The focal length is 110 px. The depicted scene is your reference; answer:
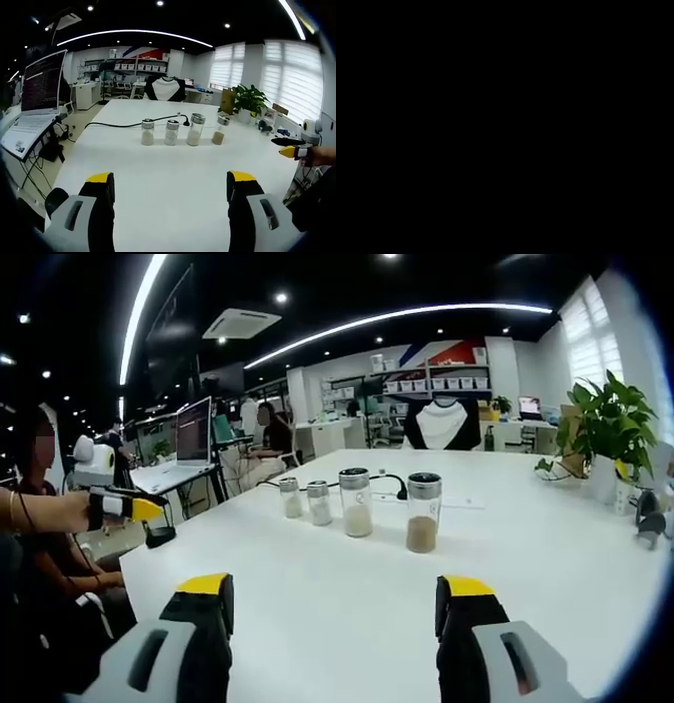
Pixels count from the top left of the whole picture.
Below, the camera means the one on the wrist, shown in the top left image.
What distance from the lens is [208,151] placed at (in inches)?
16.36

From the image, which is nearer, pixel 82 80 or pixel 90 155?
pixel 90 155

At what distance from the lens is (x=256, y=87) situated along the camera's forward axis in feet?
6.610

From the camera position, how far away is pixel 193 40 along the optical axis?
118.50 inches

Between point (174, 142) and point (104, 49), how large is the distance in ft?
18.885

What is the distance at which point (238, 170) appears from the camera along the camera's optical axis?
0.319 metres

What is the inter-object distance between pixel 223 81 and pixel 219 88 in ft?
1.047

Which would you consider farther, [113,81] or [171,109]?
[113,81]

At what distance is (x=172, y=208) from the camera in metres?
0.191

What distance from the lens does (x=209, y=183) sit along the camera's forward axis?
26.7 centimetres

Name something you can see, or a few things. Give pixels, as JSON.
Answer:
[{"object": "black cable", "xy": [121, 126]}]

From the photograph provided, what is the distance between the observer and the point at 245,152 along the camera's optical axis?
0.428 meters

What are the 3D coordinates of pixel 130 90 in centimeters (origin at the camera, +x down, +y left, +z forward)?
(-135.4, 159.4, 391.5)

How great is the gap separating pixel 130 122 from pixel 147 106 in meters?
0.328

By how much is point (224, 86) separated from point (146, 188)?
3.819m

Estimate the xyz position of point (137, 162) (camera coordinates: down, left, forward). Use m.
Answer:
(0.113, 0.104, 0.310)

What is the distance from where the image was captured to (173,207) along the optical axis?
0.195m

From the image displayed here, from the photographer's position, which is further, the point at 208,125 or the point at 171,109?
the point at 171,109
